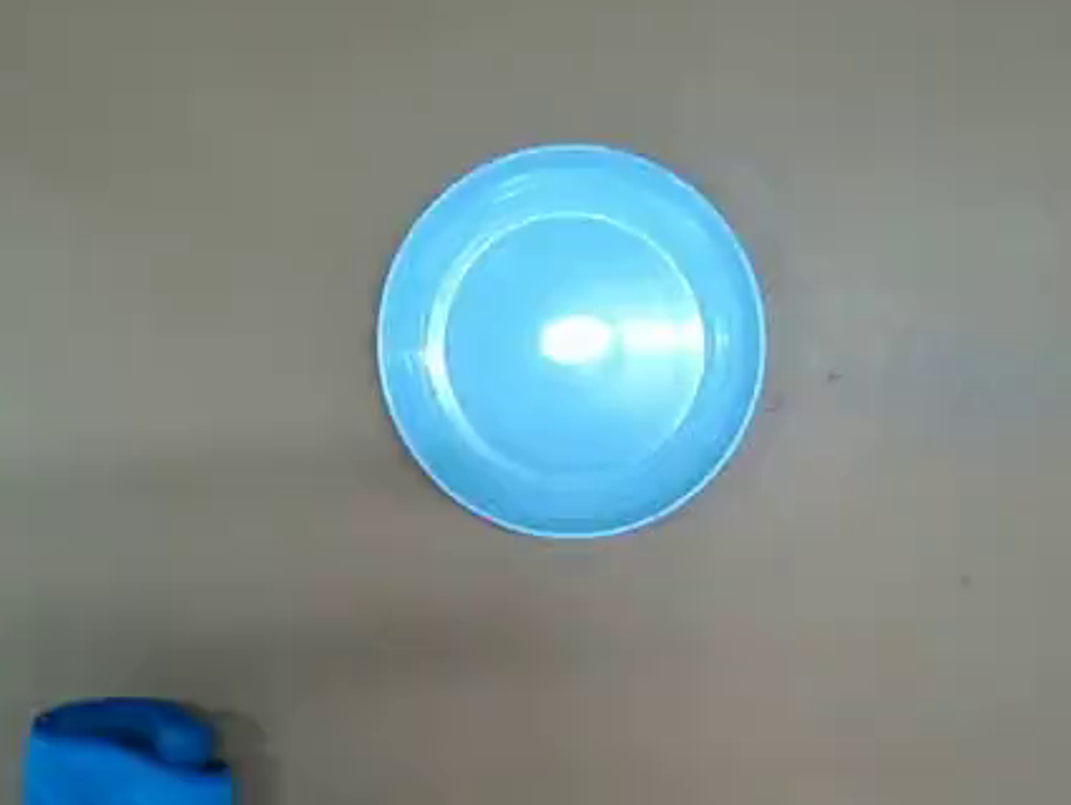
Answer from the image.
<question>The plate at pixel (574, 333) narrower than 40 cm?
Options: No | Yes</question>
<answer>Yes</answer>
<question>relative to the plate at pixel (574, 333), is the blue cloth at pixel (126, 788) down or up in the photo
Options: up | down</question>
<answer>down</answer>
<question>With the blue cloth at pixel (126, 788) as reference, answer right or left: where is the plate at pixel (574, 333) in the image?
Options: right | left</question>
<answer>right</answer>
